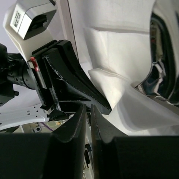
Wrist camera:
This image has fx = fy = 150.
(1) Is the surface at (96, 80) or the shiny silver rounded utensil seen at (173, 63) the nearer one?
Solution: The shiny silver rounded utensil seen at (173, 63).
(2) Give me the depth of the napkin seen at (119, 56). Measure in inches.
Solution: 5.9 inches.
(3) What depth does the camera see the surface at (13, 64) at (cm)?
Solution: 23.2 centimeters.
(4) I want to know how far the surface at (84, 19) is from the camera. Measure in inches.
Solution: 9.5 inches.
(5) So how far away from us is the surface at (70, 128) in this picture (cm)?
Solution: 8.8 centimeters.
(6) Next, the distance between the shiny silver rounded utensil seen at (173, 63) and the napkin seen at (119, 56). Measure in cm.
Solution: 8.1 centimeters.
